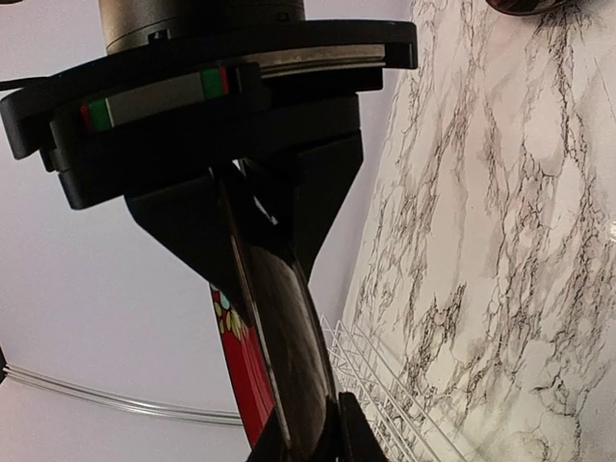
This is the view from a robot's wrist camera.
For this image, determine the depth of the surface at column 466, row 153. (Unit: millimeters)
325 mm.
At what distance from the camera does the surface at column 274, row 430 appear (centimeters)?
7.0 cm.
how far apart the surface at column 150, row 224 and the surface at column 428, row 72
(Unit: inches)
18.7 in.
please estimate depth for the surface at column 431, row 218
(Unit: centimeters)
38.7 cm.
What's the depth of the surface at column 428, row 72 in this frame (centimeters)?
41.9 cm.
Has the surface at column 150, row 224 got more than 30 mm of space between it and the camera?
Yes.
